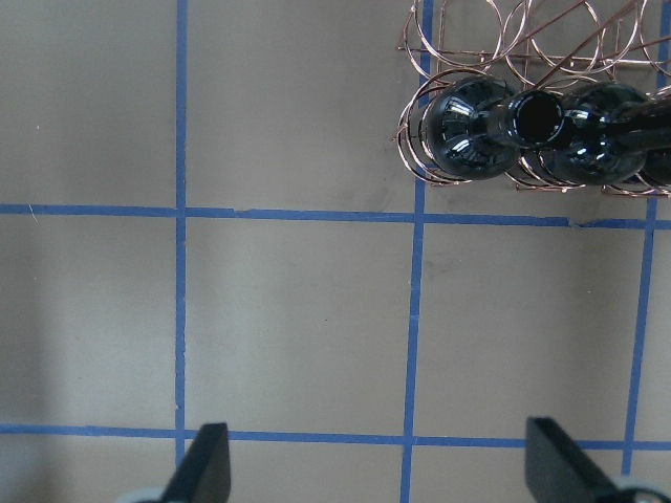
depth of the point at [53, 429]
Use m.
0.519 meters, roughly.
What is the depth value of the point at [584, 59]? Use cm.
Approximately 47.4 centimeters.
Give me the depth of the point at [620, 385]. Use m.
Roughly 0.509 meters from the viewpoint.
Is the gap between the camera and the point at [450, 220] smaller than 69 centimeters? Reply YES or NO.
YES
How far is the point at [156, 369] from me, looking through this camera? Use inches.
Its depth is about 20.1 inches.
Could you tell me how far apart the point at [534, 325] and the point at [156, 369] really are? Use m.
0.398 meters or so.
